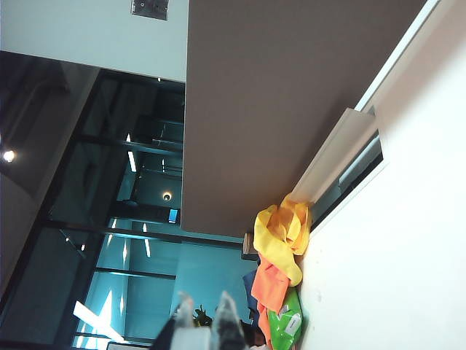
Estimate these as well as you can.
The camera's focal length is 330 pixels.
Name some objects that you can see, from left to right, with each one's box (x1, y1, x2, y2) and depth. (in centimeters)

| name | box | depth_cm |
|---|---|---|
| dark blue cloth | [242, 270, 259, 327] | 96.5 |
| orange cloth | [251, 254, 289, 349] | 86.1 |
| yellow cloth | [253, 195, 312, 287] | 89.1 |
| green plastic bag | [268, 287, 303, 350] | 76.6 |

